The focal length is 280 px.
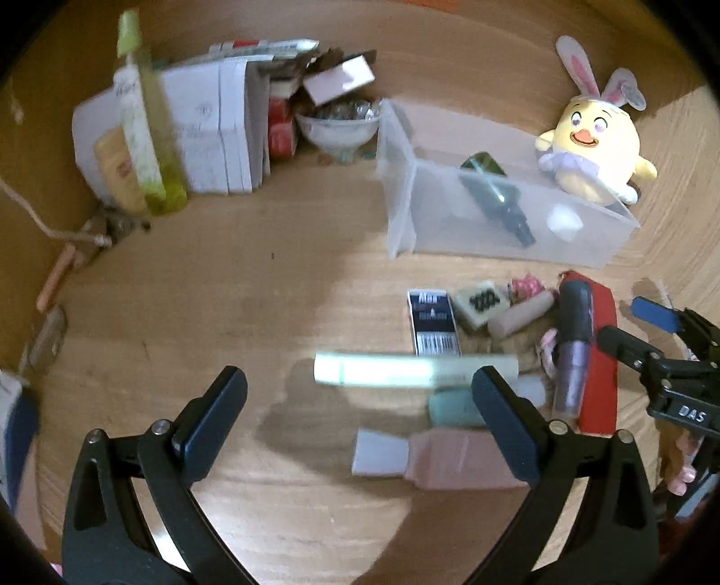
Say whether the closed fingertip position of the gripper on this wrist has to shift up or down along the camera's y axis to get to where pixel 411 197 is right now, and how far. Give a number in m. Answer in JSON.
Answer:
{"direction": "up", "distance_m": 0.092}

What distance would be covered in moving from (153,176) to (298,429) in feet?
0.818

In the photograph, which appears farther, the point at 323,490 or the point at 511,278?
the point at 511,278

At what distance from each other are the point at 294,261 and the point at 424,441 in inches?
5.74

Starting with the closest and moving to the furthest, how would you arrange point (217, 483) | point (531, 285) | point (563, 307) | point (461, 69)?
point (217, 483)
point (563, 307)
point (531, 285)
point (461, 69)

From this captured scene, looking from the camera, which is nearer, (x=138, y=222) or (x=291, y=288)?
(x=291, y=288)

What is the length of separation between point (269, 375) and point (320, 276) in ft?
0.249

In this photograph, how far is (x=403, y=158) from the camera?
0.153 meters

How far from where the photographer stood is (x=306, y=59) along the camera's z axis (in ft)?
0.656

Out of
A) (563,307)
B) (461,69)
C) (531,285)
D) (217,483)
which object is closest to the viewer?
(217,483)

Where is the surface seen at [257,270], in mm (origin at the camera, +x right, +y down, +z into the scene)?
(-73, -15, 188)

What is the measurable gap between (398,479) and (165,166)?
30.8 cm

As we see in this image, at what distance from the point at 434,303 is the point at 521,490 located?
12.9 centimetres

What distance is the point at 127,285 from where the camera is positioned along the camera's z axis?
0.558 feet

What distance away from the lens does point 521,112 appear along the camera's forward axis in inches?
12.57

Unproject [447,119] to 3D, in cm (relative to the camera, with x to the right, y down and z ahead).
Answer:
(9.6, -18.9, 25.1)

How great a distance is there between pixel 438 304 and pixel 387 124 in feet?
0.529

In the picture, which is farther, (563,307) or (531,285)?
(531,285)

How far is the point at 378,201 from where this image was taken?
0.817ft

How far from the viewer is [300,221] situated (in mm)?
224

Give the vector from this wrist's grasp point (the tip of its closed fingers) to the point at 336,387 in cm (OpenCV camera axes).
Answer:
(-1.2, 1.7, 1.1)

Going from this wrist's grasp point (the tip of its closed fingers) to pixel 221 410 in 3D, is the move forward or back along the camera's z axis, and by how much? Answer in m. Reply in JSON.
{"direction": "back", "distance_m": 0.050}

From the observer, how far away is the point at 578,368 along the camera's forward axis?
123 mm

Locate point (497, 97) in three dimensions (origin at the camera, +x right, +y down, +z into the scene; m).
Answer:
(0.209, -0.294, 0.305)

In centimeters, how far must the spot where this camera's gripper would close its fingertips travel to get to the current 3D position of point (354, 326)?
3.8

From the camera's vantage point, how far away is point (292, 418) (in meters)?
0.129

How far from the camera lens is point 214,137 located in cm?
19.6
